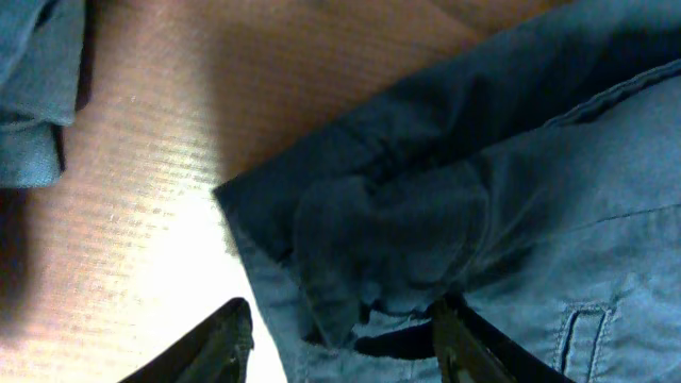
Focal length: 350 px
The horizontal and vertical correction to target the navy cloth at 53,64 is 6.8 centimeters to the left and 6.4 centimeters up.
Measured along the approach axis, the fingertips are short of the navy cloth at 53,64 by 1.6 centimeters.
